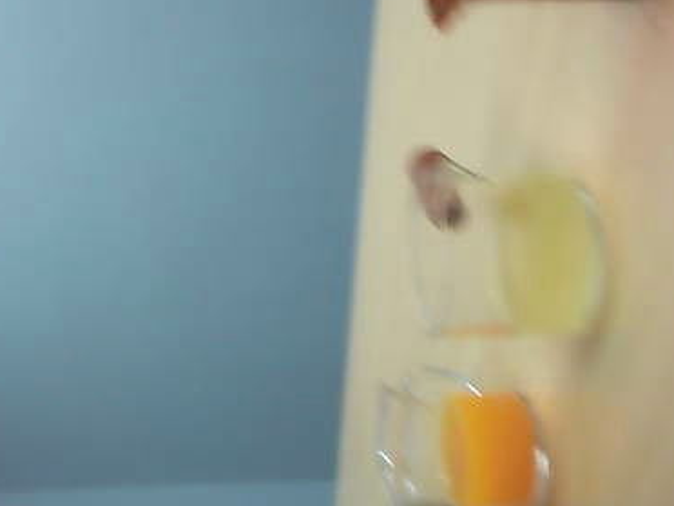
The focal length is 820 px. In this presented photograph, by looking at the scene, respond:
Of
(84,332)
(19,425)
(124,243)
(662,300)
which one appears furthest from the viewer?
(19,425)

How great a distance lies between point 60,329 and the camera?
2.08m

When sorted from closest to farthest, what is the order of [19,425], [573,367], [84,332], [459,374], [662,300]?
[662,300], [573,367], [459,374], [84,332], [19,425]

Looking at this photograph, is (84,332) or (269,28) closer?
(269,28)

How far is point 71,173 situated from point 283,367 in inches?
32.04

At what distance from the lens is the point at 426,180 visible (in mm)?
355

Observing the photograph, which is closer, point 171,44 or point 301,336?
point 171,44

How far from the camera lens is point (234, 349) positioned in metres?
2.19

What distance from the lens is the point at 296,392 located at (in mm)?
2339

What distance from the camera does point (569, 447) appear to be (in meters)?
0.32

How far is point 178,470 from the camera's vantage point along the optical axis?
254.1 centimetres

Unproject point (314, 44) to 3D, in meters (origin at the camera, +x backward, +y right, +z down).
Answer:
(-1.637, -0.045, -0.411)

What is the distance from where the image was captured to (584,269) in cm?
28.8

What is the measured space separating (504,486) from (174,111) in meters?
1.47

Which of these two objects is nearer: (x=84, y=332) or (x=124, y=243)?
(x=124, y=243)

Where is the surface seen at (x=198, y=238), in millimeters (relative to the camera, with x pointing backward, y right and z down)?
(-1923, -327, -34)

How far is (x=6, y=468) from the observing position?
246.0 cm

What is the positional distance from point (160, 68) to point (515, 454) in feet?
4.69

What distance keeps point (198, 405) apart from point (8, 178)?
2.923ft

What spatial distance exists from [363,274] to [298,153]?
40.53 inches

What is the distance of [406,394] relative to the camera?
2.008ft

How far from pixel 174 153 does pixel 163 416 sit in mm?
923

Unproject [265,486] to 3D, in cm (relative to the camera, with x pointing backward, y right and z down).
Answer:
(-265.1, -23.2, 76.0)
